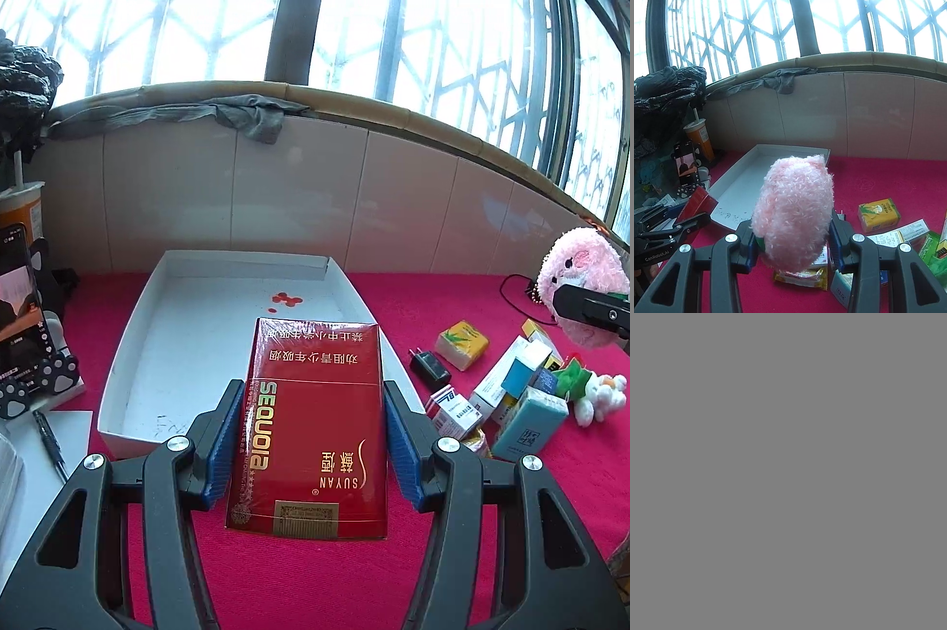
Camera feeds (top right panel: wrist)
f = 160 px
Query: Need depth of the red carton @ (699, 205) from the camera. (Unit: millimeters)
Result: 186 mm
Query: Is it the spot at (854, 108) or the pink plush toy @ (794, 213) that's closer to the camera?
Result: The pink plush toy @ (794, 213)
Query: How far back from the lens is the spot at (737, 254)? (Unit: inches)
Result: 2.7 in
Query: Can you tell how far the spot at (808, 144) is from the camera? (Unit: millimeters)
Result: 511 mm
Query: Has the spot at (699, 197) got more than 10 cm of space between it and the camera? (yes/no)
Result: Yes
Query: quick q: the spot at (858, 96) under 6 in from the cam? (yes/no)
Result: No
